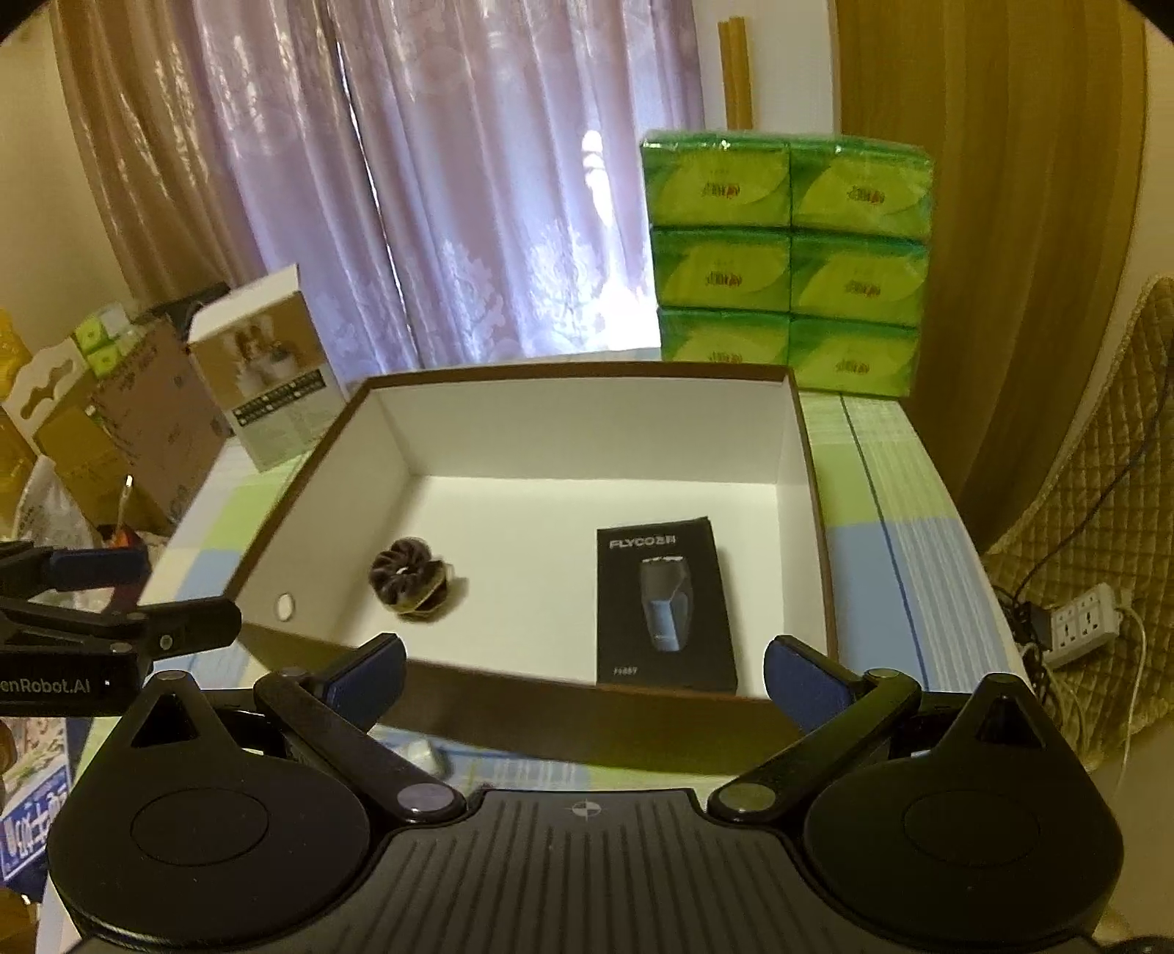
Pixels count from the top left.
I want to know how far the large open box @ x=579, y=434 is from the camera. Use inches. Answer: 17.3
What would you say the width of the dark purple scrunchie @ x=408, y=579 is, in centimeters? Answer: 5.9
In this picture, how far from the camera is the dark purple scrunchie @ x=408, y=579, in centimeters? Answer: 38.1
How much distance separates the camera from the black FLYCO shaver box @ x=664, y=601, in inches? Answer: 12.9
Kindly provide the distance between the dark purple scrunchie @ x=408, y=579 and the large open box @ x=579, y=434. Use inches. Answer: 6.9
